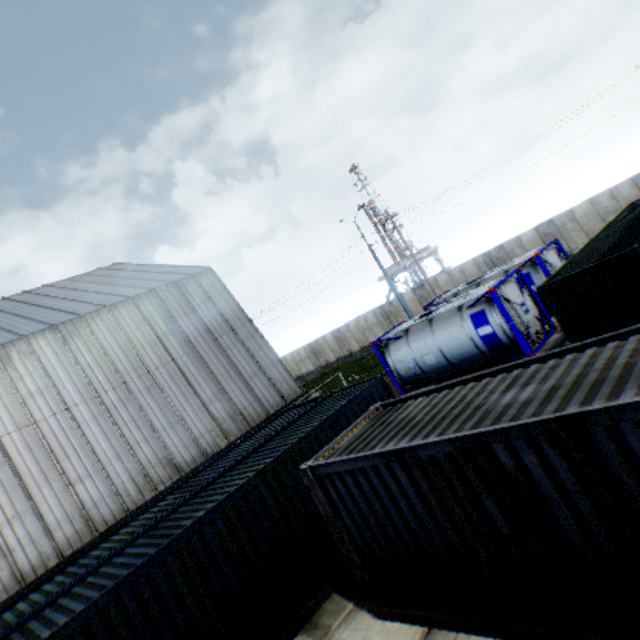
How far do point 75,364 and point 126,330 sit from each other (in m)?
3.18

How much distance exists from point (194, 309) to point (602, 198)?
25645mm

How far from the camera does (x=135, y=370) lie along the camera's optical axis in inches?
958

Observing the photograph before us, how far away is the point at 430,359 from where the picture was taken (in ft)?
74.7

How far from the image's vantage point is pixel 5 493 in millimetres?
18937

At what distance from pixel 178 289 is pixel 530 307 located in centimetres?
1848

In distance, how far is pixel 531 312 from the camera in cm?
2091

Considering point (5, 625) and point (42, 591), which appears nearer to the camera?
point (5, 625)

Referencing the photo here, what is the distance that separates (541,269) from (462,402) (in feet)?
57.3

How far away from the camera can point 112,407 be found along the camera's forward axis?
22.8 meters

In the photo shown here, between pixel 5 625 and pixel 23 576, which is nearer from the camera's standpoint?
pixel 5 625

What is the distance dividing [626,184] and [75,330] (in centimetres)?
3212

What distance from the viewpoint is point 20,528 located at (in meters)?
18.6

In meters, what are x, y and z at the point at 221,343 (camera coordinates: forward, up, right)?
(27.81, -1.27, -5.71)

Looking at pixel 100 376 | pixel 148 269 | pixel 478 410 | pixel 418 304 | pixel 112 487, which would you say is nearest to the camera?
pixel 478 410

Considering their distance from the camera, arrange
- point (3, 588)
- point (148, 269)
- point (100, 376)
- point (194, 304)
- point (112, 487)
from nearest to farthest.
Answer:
point (3, 588) < point (112, 487) < point (100, 376) < point (194, 304) < point (148, 269)

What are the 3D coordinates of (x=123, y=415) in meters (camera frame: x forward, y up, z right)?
(22.89, -4.49, -9.39)

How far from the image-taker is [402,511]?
802cm

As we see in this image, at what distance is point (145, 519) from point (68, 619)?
5.19 metres

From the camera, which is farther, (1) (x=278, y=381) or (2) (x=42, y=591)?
(1) (x=278, y=381)

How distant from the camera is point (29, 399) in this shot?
21124mm

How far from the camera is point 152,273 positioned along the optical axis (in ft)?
104

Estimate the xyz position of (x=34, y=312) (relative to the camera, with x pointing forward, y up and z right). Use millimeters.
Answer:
(26807, 449, -16401)
